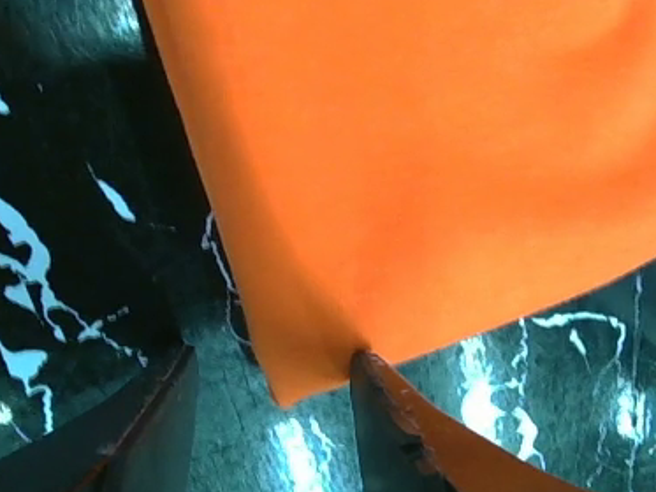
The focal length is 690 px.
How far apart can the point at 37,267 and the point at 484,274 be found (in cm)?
9.4

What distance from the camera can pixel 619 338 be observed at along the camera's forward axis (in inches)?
8.36

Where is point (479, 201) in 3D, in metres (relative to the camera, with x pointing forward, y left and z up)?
(0.148, -0.032, 0.009)

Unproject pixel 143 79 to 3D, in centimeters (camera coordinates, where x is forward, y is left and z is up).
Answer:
(12.7, 3.4, 3.1)

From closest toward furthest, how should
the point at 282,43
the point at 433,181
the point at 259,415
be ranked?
the point at 282,43 < the point at 433,181 < the point at 259,415

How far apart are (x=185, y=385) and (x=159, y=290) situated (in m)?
0.03

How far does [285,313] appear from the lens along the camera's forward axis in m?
0.15

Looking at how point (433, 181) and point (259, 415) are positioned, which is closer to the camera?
point (433, 181)

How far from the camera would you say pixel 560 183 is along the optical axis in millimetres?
150

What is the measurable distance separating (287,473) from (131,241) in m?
0.08

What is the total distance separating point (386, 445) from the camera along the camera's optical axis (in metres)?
0.10

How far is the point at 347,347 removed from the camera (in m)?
0.15

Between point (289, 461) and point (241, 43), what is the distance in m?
0.11

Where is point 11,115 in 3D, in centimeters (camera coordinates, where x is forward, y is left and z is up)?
(11.9, 5.6, 2.3)

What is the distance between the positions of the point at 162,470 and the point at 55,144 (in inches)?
2.49

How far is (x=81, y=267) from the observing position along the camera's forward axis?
13.5cm

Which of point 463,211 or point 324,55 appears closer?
point 324,55

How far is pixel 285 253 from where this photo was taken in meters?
0.14

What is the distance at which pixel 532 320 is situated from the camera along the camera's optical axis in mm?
193

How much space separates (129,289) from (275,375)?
38 mm

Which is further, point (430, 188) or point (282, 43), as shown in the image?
point (430, 188)

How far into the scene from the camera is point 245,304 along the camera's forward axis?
14.7cm

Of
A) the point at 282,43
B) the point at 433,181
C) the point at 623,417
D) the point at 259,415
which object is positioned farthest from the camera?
the point at 623,417
